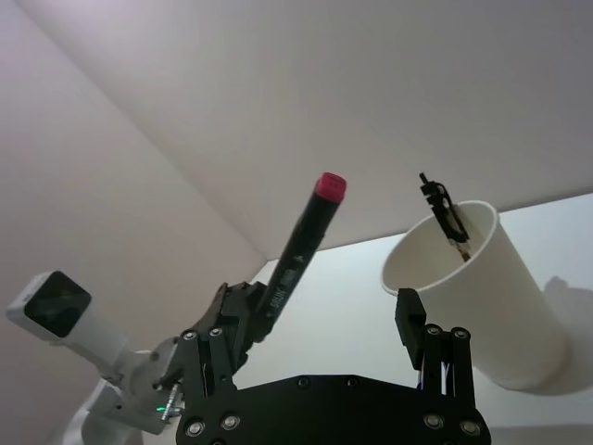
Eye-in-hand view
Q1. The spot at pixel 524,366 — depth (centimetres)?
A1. 23 centimetres

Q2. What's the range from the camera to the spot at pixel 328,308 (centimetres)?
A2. 56 centimetres

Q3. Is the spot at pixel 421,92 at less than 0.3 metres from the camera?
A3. nope

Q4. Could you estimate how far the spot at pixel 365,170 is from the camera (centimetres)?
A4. 53 centimetres

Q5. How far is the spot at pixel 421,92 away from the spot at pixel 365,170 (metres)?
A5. 0.16 metres

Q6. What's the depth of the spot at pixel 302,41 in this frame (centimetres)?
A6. 44 centimetres

